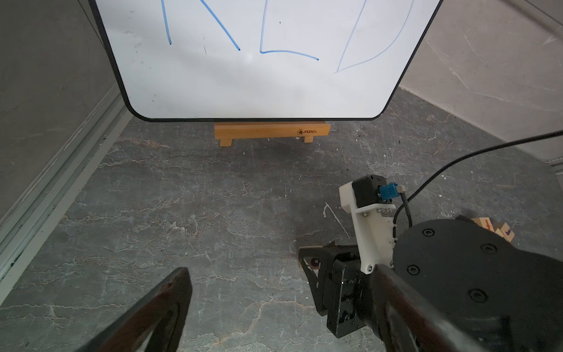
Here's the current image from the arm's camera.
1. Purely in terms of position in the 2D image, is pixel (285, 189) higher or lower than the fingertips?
higher
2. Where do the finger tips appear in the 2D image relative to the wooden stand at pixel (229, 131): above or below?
below
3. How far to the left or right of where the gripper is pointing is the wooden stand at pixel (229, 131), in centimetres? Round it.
7 centimetres to the left
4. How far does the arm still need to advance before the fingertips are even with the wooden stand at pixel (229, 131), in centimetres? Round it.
22 centimetres
